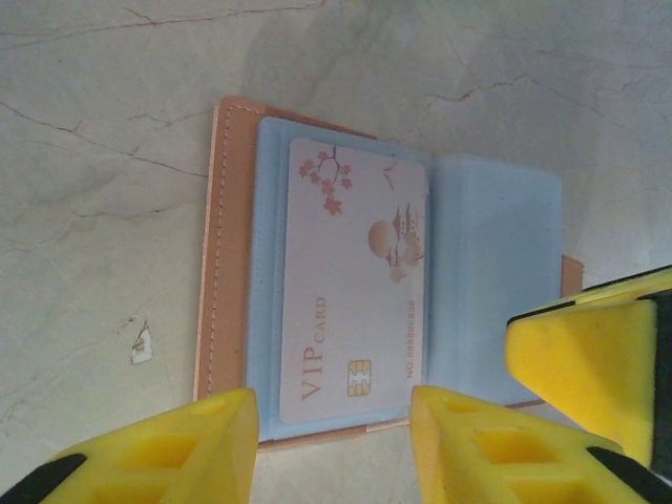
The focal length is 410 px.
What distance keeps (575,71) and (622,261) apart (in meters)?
0.11

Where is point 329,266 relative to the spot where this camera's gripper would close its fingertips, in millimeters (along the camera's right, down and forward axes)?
(-1, -31, 37)

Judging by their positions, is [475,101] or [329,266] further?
[475,101]

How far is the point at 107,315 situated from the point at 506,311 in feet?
0.46

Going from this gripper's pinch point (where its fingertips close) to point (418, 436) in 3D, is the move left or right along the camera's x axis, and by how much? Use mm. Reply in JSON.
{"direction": "right", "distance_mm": 18}

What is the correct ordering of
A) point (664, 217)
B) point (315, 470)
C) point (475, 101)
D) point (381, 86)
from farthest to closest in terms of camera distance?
1. point (664, 217)
2. point (475, 101)
3. point (381, 86)
4. point (315, 470)

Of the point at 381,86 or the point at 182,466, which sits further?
the point at 381,86

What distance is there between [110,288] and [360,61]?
0.12 meters

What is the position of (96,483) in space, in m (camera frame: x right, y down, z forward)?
(-0.033, 0.032, 0.057)

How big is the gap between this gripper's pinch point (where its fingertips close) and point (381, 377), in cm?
4.8

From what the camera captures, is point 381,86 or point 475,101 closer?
point 381,86

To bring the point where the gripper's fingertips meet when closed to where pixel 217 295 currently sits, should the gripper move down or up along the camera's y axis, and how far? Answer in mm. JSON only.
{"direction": "up", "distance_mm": 23}

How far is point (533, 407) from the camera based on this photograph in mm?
190

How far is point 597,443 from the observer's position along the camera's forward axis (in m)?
0.07

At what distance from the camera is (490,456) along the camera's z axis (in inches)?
2.78

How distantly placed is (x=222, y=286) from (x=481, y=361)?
10.2cm

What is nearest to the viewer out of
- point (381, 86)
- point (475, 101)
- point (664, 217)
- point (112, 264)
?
point (112, 264)

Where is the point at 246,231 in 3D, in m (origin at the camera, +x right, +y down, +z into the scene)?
(-0.025, -0.006, 0.123)

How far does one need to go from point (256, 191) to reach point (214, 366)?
52 mm

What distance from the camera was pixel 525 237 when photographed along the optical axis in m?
0.17

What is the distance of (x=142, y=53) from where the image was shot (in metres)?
0.12

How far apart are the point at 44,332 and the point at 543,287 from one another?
17.5 centimetres

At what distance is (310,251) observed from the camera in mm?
127

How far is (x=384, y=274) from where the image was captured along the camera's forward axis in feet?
0.46

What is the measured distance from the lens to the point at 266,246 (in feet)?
0.40

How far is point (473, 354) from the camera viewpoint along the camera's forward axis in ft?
0.51

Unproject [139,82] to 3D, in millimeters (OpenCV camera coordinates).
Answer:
(-54, -48, 116)
